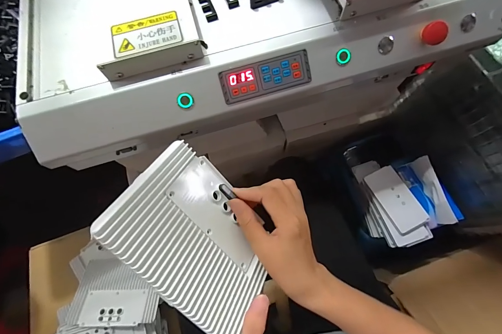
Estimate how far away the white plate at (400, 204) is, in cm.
59.9
